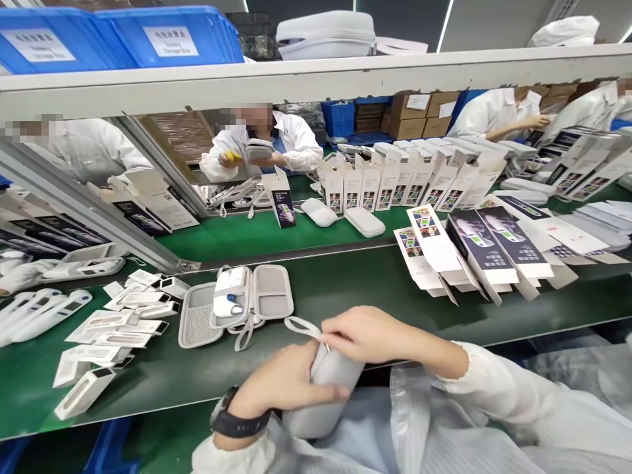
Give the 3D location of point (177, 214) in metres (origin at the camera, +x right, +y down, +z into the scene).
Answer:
(-0.475, -0.104, 0.760)

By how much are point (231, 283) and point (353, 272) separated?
30.4 centimetres

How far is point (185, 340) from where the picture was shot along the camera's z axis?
0.43 meters

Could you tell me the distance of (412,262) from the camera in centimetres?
45.9

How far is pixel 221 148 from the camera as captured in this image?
0.88 meters

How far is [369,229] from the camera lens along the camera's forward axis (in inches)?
24.93

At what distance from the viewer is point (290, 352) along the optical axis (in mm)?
316

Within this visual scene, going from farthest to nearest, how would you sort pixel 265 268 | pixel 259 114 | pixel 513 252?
pixel 259 114 → pixel 265 268 → pixel 513 252

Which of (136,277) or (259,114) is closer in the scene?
(136,277)

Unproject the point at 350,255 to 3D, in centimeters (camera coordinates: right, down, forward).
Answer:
(10.2, 6.9, 58.1)

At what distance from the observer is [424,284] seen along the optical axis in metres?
0.41

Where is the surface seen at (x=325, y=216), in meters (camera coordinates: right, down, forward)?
(0.036, -0.092, 0.678)

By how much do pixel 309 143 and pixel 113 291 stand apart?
918mm

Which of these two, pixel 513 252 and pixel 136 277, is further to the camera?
pixel 136 277

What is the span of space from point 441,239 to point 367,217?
299 mm

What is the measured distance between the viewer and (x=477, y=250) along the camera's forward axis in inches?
14.61

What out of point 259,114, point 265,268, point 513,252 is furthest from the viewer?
point 259,114

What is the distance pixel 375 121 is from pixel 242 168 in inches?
109.71

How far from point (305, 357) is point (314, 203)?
580 mm

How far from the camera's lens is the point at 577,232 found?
40.4cm

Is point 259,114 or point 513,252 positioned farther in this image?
point 259,114

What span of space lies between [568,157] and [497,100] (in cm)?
48.3

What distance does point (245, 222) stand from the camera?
82.4cm
